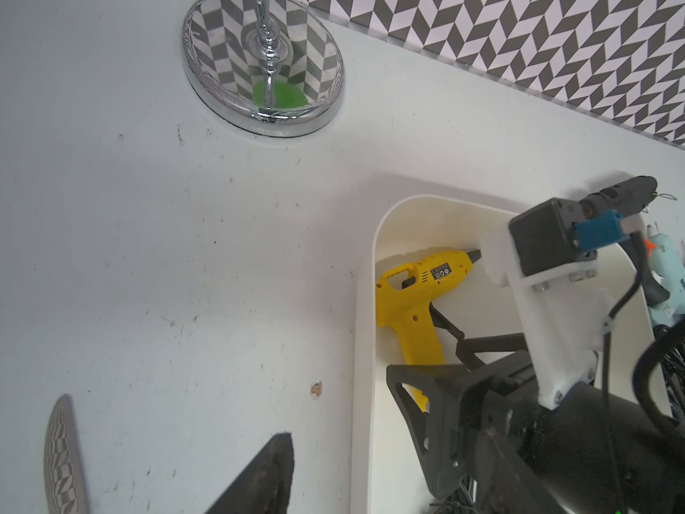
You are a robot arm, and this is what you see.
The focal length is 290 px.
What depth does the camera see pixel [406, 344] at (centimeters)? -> Somewhere near 24.2 cm.
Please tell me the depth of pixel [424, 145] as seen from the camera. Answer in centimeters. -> Approximately 34.8 cm.
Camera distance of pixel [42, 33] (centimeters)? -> Around 26.5 cm.
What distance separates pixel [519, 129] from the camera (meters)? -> Around 0.414 m.
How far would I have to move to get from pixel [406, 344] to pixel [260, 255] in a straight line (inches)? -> It's about 5.7 in.
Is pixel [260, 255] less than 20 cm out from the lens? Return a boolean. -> false
